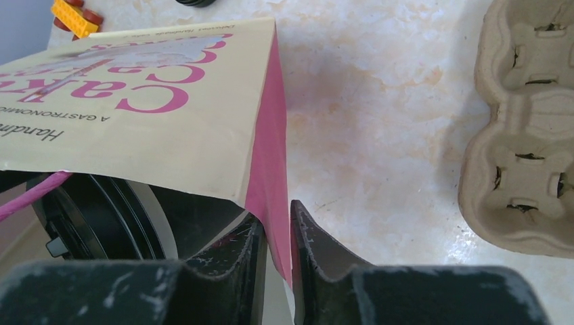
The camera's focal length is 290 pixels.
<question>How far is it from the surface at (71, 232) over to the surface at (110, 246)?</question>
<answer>approximately 1.8 in</answer>
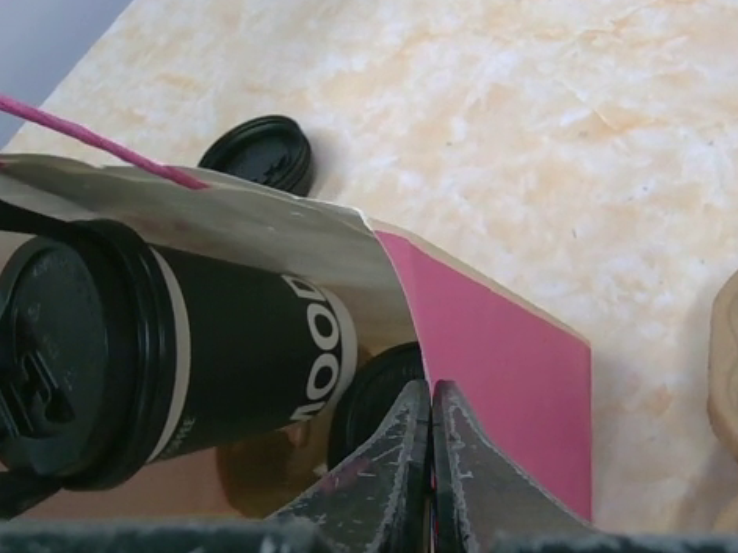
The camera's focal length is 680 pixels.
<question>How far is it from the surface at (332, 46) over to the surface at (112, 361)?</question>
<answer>approximately 18.9 in</answer>
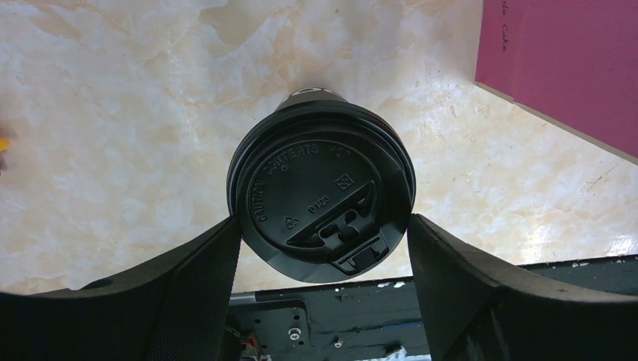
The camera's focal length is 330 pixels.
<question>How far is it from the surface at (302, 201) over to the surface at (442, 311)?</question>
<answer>approximately 2.5 in</answer>
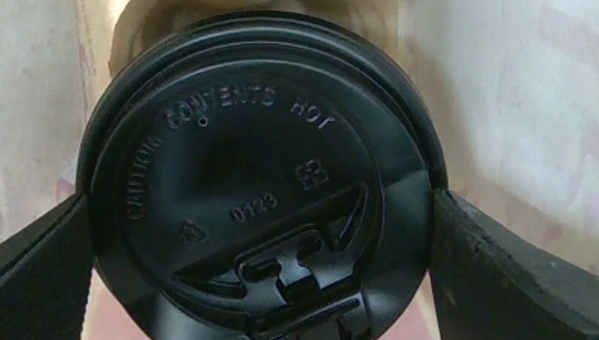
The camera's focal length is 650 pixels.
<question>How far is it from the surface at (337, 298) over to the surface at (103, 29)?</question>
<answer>approximately 4.2 in</answer>
